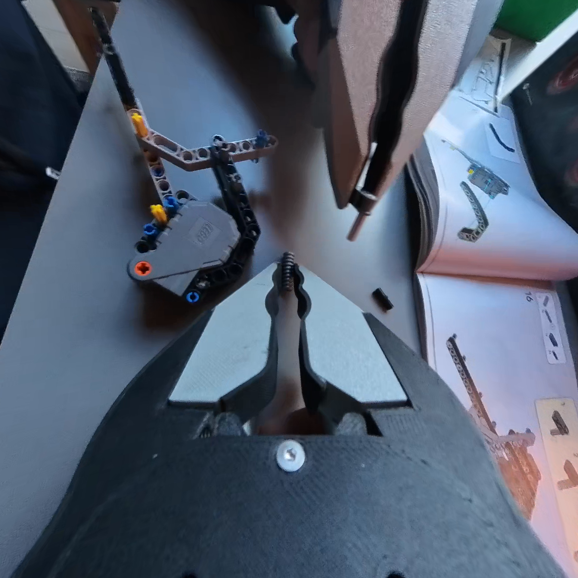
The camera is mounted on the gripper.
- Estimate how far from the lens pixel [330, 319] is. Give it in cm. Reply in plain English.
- Measured from the camera, pixel [330, 319] is 9.2 cm away.
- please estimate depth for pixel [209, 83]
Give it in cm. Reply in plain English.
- Measured from the camera, pixel [209, 83] is 17.4 cm away.
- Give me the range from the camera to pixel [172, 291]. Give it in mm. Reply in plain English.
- Relative to the camera, pixel [172, 291] sits at a depth of 111 mm.
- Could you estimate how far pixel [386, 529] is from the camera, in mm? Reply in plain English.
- Pixel [386, 529] appears at a camera distance of 41 mm.
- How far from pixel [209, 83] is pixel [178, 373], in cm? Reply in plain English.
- The segment joining pixel [178, 373] and pixel [209, 83] has a length of 20.2 cm.
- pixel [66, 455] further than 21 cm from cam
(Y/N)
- N.
